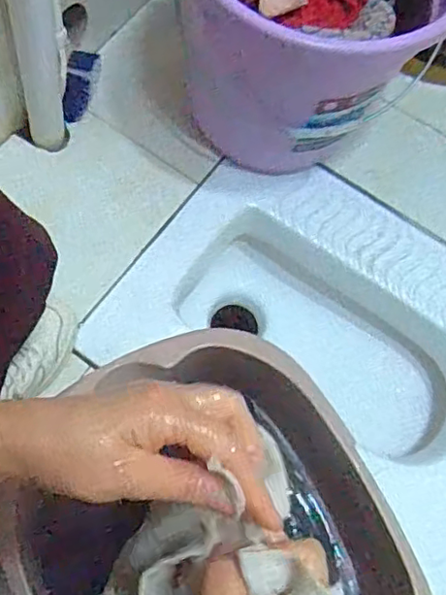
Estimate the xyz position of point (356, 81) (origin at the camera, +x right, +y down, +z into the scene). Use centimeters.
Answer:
(15.3, -25.4, 73.2)

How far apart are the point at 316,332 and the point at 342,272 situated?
0.115m

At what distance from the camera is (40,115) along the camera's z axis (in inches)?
33.16

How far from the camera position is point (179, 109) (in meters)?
0.913

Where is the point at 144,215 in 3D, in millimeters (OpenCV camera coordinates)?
(-111, -115, 843)

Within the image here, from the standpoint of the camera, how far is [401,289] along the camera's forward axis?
0.870 metres

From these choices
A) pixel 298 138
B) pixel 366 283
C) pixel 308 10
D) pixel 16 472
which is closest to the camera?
pixel 16 472

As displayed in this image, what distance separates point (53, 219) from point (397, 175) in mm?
517

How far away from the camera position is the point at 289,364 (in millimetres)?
593

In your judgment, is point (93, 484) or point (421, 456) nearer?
point (93, 484)

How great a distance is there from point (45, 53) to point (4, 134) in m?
0.141

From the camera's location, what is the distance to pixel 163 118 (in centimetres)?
92.3

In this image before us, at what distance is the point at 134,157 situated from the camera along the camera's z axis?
0.881m

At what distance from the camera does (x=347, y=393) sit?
95.3 centimetres

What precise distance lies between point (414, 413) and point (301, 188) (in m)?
0.374

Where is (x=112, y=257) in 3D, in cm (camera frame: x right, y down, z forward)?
(-15.0, -5.4, 80.6)

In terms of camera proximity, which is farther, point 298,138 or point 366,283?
point 366,283

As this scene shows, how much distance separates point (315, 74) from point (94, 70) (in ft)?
0.976

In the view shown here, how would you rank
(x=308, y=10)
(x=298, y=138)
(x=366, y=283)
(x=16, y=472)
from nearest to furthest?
(x=16, y=472)
(x=308, y=10)
(x=298, y=138)
(x=366, y=283)

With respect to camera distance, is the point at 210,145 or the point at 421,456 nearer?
the point at 421,456

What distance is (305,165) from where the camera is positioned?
91.7 centimetres

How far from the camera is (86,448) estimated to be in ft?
0.962

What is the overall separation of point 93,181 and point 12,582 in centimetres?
54.5
